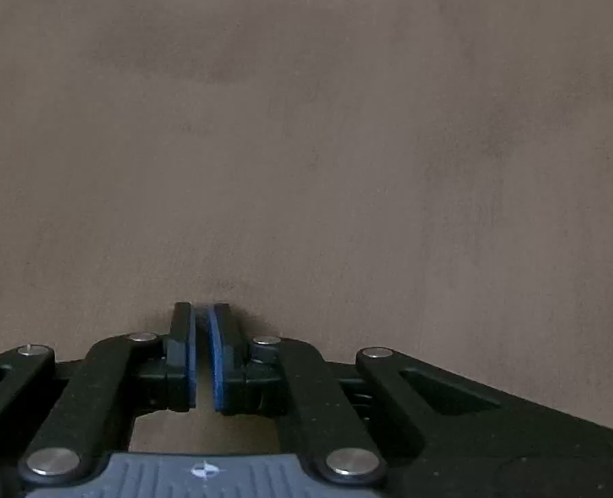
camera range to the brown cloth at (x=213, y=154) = 182 millimeters
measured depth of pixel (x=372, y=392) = 83 millimeters
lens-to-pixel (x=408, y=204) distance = 179 millimeters
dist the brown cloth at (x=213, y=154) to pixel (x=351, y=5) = 95 millimeters
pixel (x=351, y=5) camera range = 208 millimeters
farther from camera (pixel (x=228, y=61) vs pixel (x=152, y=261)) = Pixel (x=228, y=61)
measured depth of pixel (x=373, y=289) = 165 millimeters
